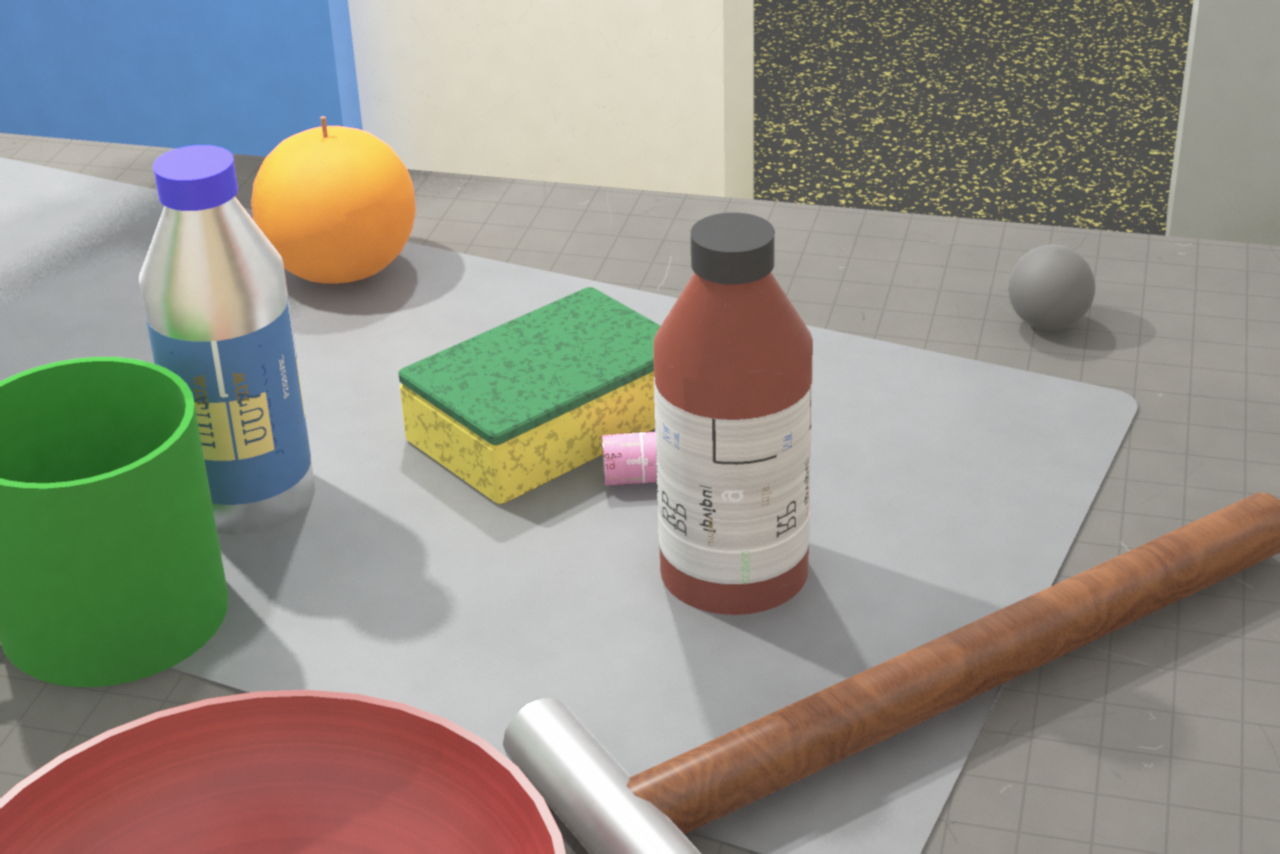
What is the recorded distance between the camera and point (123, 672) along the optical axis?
2.479 ft

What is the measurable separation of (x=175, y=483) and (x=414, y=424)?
6.22 inches

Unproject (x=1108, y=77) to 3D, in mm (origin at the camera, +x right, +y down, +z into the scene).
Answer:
(674, -503, 2926)

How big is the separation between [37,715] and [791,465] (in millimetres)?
292

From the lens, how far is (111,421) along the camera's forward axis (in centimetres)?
79.3

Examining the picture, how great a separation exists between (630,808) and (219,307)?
10.23 inches

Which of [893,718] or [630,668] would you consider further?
[630,668]

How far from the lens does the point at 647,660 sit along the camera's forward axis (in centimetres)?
76.0

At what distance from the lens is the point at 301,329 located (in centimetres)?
97.2

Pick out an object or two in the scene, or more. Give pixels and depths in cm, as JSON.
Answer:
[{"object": "sponge", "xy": [533, 393], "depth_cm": 85.0}]

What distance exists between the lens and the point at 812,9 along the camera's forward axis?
3173 millimetres

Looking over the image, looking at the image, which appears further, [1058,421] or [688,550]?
[1058,421]

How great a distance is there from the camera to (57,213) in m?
1.082

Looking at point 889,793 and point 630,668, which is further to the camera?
point 630,668

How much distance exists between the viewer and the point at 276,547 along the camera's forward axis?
82.6 centimetres

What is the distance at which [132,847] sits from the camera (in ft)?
2.166

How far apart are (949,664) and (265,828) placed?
242 millimetres

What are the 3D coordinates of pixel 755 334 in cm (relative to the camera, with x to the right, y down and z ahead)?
(4.1, -3.3, 72.3)
